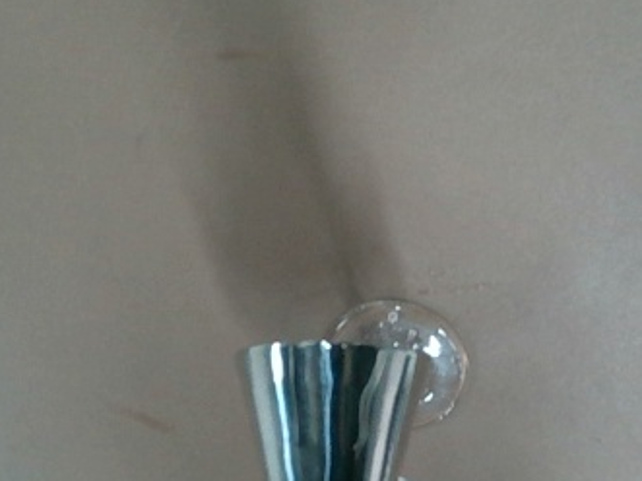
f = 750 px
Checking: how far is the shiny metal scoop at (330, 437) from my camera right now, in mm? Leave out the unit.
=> 141
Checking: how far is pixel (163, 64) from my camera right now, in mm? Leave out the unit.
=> 316
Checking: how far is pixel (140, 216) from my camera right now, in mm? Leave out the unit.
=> 343
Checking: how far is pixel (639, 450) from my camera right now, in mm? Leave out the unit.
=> 340
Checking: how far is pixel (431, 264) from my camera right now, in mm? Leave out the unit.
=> 325
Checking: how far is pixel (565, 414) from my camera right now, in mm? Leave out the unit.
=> 340
